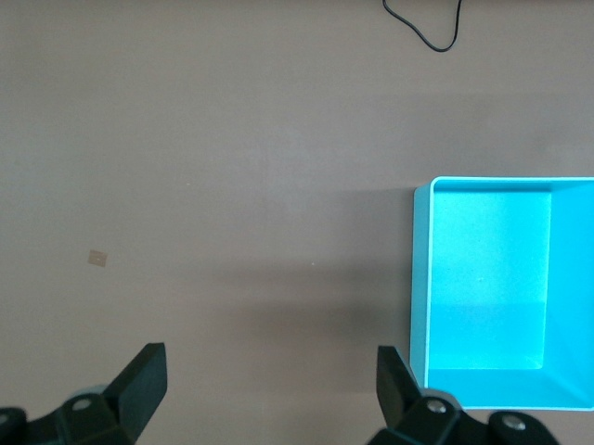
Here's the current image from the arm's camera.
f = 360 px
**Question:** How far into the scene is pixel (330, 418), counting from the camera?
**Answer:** 60.0 centimeters.

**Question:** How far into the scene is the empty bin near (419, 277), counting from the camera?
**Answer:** 52.8 centimeters.

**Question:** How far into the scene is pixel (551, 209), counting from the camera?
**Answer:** 57.1 centimeters.

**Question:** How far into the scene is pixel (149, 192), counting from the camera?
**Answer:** 58.0 centimeters.

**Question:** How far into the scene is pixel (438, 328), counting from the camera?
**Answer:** 58.6 centimeters.

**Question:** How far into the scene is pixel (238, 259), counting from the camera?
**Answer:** 58.5 centimeters.

